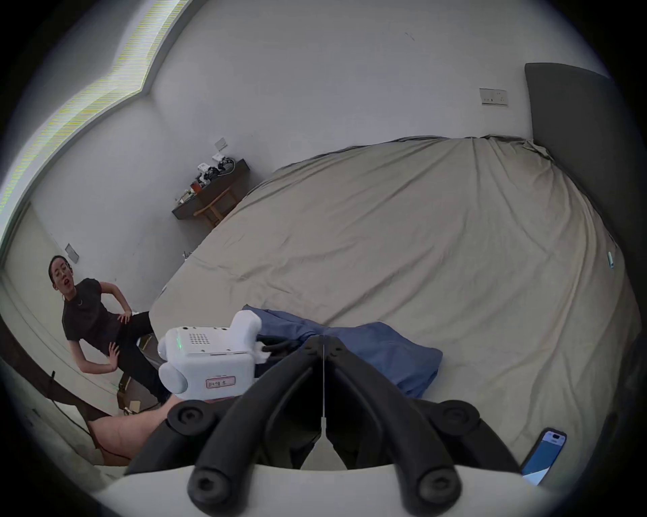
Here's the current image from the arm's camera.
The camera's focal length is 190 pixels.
In camera coordinates, the point at (158, 248) has a depth of 64.7 inches.
The point at (166, 169) has a depth from the camera of 62.7 inches.
Between the point at (427, 271) and the point at (356, 215), the one more in the foreground is the point at (427, 271).
Of the point at (429, 195) and the point at (232, 168), the one in front from the camera's view is the point at (429, 195).
In this image, the depth of the point at (240, 282) is roughly 23.1 inches.
The vector from the point at (356, 215) to the point at (166, 169) has a length of 93.4 inches.
